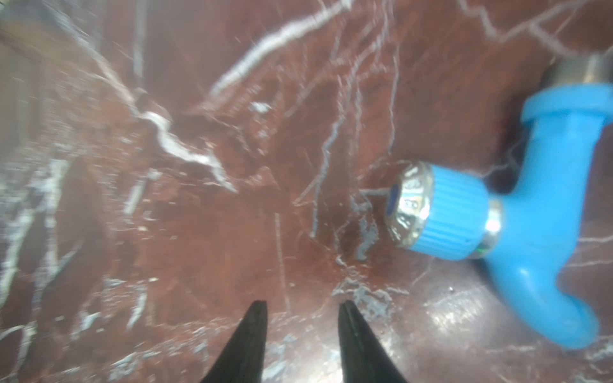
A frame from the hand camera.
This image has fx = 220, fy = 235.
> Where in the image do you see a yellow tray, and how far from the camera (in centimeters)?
no yellow tray in view
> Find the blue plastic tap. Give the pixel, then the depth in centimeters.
(531,225), 8.6 cm
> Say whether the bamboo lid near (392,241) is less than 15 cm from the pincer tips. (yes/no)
no bamboo lid in view
